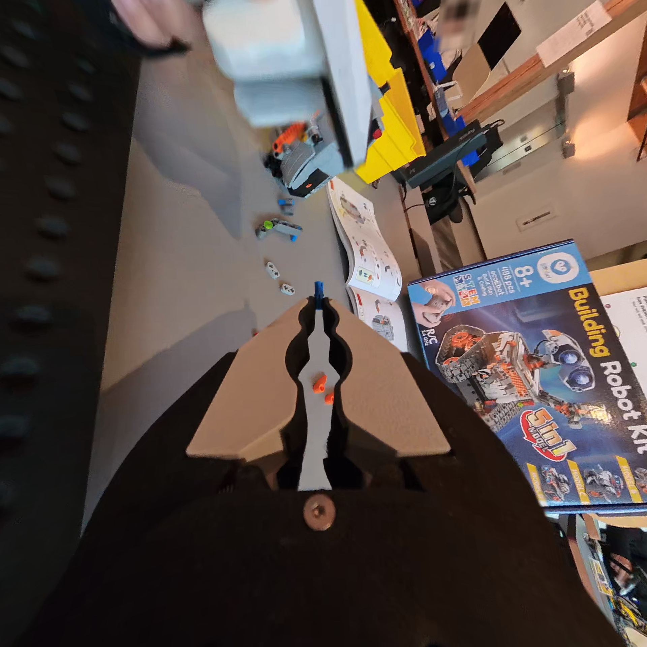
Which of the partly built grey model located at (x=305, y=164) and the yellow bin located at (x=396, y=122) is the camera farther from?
yellow bin
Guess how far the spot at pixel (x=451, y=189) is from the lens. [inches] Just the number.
94.4
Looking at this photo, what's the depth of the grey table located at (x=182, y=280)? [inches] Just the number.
7.2
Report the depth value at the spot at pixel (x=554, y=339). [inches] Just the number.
13.7
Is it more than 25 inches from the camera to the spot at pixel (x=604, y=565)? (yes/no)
yes
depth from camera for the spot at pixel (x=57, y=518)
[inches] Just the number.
3.9
